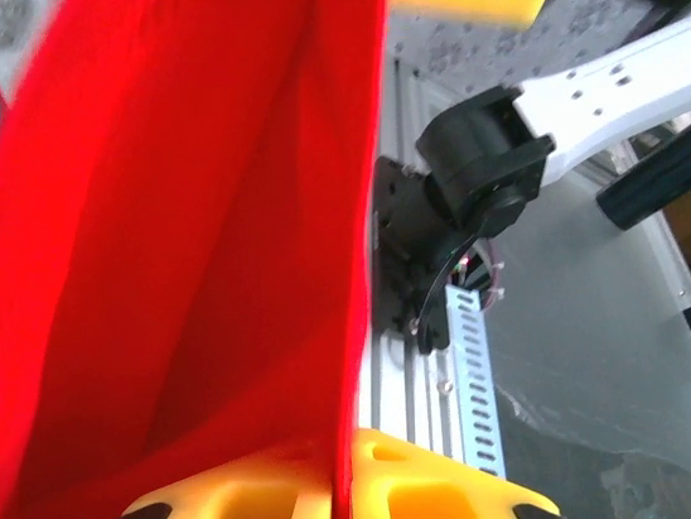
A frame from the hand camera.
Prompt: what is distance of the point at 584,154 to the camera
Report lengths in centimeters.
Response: 34.1 centimeters

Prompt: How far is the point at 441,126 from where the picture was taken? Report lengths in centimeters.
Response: 35.1 centimeters

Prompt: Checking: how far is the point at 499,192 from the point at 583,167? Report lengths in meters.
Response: 0.525 meters

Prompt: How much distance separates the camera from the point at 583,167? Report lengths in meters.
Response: 0.777 meters

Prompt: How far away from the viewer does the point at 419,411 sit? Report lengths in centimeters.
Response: 36.0 centimeters

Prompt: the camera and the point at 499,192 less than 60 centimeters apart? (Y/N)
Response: Y

